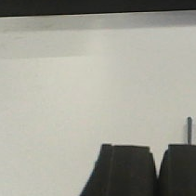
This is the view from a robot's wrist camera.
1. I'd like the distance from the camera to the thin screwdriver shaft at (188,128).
around 46.1 centimetres
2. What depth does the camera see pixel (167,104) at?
around 50.6 centimetres
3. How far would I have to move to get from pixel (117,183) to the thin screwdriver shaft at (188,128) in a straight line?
around 37.3 centimetres
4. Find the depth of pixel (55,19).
around 75.2 centimetres
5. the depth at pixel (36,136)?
around 49.3 centimetres
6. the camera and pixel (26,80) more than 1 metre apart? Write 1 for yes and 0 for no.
0
